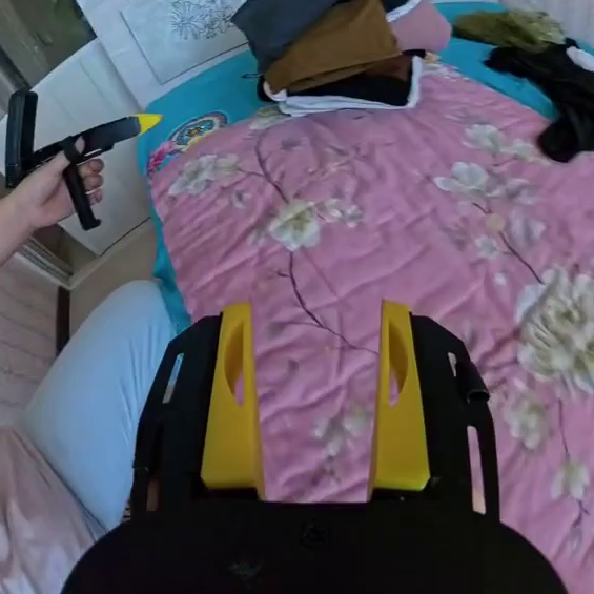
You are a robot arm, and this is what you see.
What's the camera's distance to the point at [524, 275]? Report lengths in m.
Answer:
0.307 meters.
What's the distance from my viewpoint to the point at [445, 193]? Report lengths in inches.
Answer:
15.2 inches.
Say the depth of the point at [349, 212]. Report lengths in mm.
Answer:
404 millimeters.
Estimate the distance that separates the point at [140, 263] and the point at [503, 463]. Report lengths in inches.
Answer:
58.5 inches.
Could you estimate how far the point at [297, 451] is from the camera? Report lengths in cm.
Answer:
28.6 centimeters.
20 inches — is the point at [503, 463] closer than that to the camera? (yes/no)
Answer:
Yes.
